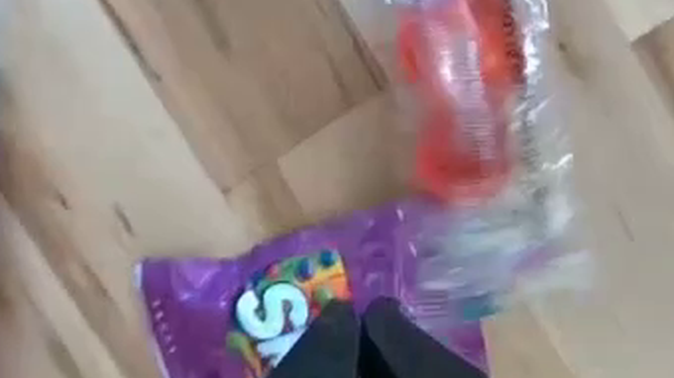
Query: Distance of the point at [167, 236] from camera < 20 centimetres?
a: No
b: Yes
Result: b
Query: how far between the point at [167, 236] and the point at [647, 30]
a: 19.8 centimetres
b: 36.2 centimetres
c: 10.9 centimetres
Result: c
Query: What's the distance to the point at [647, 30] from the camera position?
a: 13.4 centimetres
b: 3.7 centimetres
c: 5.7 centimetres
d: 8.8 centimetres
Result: a
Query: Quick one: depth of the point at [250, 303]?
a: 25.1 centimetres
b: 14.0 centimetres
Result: b
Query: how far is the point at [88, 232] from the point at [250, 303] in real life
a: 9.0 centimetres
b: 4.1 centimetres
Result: b
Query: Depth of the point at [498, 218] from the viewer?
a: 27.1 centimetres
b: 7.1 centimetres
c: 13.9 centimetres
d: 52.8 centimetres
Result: c
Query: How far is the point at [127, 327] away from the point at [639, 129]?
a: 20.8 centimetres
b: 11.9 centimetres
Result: b
